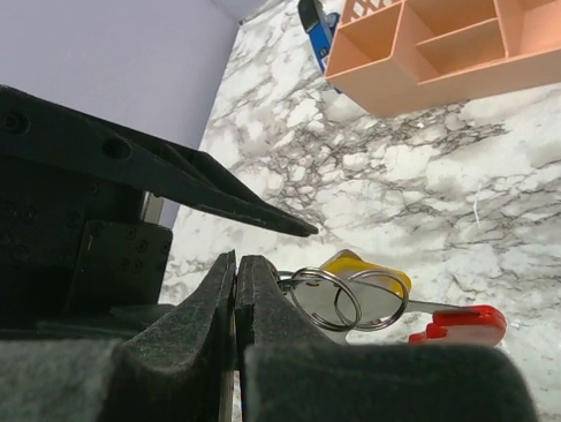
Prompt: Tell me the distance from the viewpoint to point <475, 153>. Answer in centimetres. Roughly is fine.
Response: Approximately 41 cm.

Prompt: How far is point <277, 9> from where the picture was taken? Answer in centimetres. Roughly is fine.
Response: Approximately 80 cm.

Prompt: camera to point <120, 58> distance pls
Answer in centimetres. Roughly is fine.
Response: Approximately 78 cm.

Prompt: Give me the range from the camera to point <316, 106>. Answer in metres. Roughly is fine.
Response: Approximately 0.61 m.

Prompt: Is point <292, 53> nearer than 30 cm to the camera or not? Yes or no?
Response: No.

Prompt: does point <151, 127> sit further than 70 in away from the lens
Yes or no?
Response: No.

